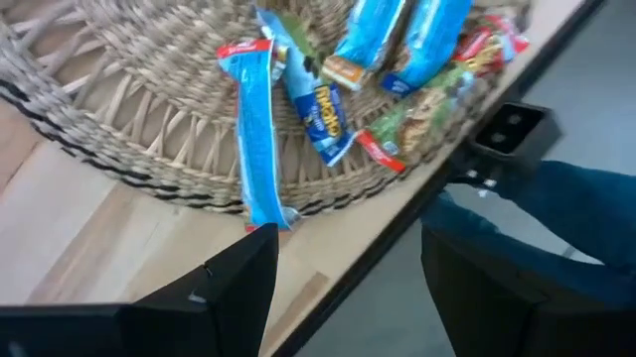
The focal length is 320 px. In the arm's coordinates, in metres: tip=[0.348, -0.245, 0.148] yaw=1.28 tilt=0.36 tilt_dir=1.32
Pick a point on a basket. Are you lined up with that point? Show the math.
Basket: at (117, 85)
Where the gripper would land: (280, 163)
Error right in the image ≈ -0.086 m
Error up in the image ≈ 0.046 m
Image right, in the arm's axes = (cos(yaw), sin(yaw)) = (cos(1.28), sin(1.28)) = (0.287, 0.958)
Image up, in the arm's axes = (-sin(yaw), cos(yaw)) = (-0.958, 0.287)
Move = error right · image right + error up · image up = -0.086 · (0.287, 0.958) + 0.046 · (-0.958, 0.287) = (-0.069, -0.069) m
Goal = tip + move = (0.348, -0.245) + (-0.069, -0.069) = (0.279, -0.314) m
Length of the move = √((-0.069)² + (-0.069)²) = 0.098 m
Lined up (within 0.02 m)? 0.098 ≥ 0.02, so no
